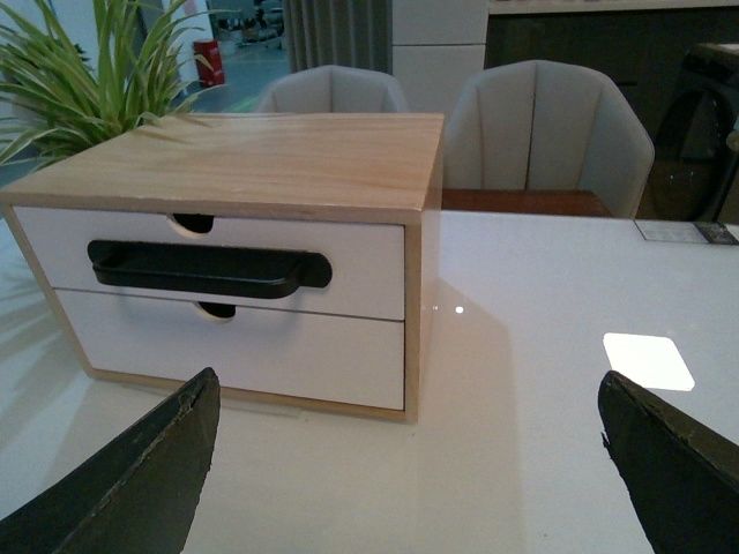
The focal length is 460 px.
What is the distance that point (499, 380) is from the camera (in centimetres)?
47.2

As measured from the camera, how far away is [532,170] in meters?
1.12

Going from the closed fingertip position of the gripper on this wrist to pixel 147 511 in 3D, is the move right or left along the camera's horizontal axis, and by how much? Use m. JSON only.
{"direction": "left", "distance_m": 0.043}

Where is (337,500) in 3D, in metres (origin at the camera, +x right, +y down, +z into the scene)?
(-0.026, 0.176, 0.369)

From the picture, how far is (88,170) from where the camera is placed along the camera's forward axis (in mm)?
399

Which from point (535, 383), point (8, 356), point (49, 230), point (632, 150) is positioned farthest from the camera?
point (632, 150)

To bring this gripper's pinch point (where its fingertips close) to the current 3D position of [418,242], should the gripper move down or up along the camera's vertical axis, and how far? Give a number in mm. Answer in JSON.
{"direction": "up", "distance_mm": 49}

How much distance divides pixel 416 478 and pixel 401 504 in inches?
1.05

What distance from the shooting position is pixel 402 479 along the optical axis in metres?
0.38

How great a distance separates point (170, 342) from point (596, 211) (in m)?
0.92

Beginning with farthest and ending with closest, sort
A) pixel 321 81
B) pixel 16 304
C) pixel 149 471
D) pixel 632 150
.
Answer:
pixel 321 81, pixel 632 150, pixel 16 304, pixel 149 471

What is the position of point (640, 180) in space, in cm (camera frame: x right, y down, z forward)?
(59.5, -22.4, 100.3)

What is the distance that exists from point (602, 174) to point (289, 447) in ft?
3.20

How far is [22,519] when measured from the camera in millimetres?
60

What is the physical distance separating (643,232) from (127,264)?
0.72 meters

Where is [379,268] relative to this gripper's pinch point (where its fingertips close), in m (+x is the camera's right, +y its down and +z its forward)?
(-0.001, -0.032, 0.229)

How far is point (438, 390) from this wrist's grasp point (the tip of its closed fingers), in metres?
0.38

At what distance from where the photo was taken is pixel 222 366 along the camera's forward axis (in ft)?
1.39

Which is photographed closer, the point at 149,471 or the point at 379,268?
the point at 149,471

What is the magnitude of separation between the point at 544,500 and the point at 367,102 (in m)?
1.00

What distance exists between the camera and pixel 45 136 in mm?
533

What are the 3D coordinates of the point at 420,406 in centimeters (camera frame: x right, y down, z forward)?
(4.9, 12.0, 44.3)

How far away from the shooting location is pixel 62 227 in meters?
0.37

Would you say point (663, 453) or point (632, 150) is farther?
point (632, 150)

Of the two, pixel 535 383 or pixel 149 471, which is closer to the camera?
pixel 149 471

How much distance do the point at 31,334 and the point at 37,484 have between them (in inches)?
9.48

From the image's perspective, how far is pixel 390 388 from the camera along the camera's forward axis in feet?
1.30
